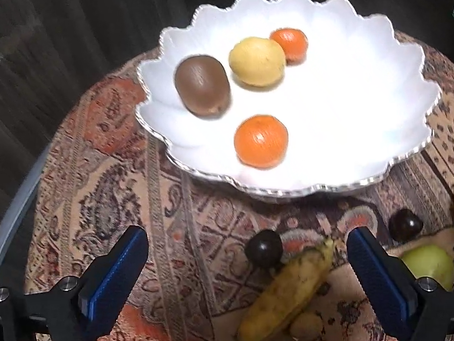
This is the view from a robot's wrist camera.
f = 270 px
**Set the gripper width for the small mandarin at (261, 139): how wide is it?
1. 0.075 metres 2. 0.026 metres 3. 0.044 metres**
3. 0.044 metres

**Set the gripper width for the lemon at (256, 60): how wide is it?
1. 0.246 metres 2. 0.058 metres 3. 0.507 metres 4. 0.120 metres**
2. 0.058 metres

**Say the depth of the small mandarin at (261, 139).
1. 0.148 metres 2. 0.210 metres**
2. 0.210 metres

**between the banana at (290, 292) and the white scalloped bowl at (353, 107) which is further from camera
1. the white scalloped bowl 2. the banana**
1. the white scalloped bowl

